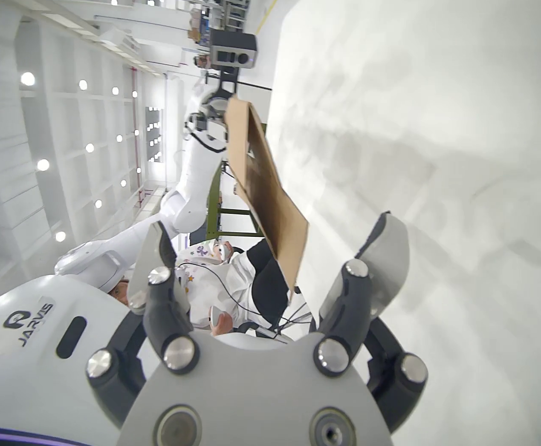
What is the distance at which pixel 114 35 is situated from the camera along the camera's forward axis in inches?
146.38

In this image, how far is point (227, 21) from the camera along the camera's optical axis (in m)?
3.840

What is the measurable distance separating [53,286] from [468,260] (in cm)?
57.3

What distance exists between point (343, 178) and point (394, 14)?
0.199 metres

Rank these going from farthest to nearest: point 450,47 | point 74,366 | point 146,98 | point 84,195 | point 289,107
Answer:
point 146,98, point 84,195, point 289,107, point 74,366, point 450,47

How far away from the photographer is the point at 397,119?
20.5cm

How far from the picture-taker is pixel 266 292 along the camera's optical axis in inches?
33.03

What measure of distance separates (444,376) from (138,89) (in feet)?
26.725

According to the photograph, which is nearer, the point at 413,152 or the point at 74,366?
the point at 413,152

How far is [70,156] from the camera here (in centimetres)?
406.7

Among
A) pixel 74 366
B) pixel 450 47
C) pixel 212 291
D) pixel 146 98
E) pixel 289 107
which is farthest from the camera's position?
pixel 146 98

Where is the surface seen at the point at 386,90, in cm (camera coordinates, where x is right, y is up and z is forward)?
(13.3, 15.1, 21.6)

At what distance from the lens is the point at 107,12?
3.463 meters

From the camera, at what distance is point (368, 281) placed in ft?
0.245

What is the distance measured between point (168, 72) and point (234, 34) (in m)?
7.402

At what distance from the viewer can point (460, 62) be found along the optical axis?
0.466 ft

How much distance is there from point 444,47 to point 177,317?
0.273 meters

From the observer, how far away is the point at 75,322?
296mm

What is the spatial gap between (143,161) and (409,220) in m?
7.672

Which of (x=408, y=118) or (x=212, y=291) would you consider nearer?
(x=408, y=118)

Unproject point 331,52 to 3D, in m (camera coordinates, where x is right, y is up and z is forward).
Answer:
(0.104, 0.292, 0.317)

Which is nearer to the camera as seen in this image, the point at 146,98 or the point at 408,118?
the point at 408,118

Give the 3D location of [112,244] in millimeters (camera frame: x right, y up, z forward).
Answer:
(-404, -55, 493)
